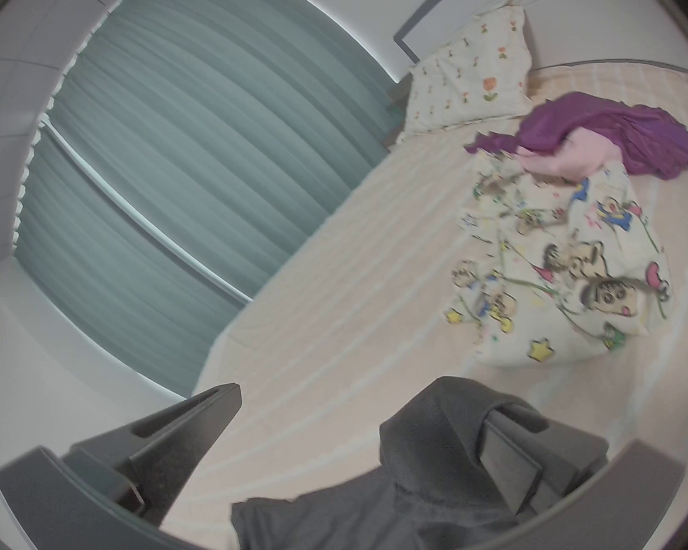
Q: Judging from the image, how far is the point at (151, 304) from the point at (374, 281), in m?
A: 1.83 metres
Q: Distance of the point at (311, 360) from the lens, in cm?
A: 41 centimetres
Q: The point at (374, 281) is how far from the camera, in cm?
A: 43 centimetres
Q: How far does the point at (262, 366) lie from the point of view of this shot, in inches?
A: 21 inches
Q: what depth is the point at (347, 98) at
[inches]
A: 44 inches
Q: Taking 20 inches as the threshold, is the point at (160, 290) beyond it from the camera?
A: yes
